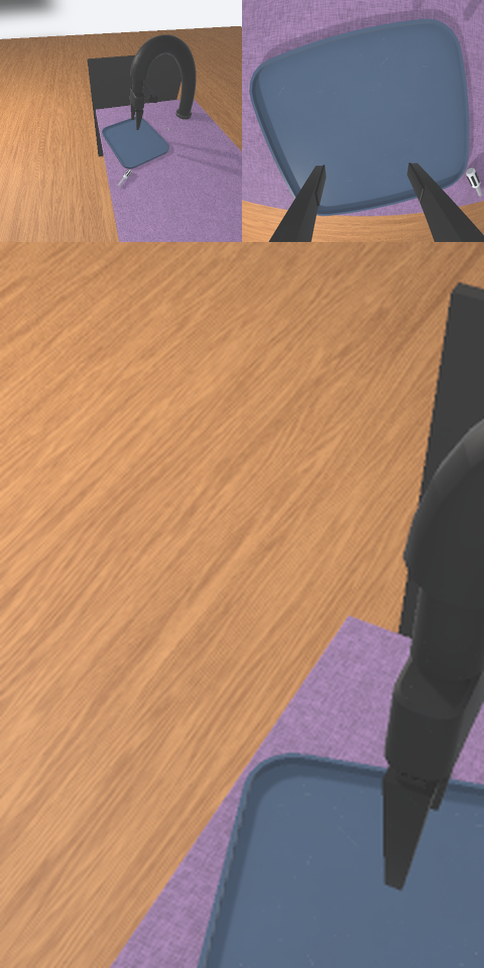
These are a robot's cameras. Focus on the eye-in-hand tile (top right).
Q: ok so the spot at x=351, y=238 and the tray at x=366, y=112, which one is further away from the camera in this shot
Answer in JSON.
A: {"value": "spot at x=351, y=238"}
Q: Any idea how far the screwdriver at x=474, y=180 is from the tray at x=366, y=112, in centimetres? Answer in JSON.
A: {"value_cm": 22.8}
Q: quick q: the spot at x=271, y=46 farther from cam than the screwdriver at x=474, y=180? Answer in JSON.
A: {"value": false}
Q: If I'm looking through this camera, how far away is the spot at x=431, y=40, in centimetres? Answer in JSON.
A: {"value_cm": 19.7}
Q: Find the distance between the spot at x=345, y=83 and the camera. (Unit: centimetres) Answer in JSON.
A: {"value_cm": 20.9}
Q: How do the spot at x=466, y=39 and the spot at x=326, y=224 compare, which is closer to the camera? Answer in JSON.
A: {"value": "spot at x=466, y=39"}
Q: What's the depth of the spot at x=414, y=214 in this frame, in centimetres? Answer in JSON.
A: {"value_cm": 124.1}
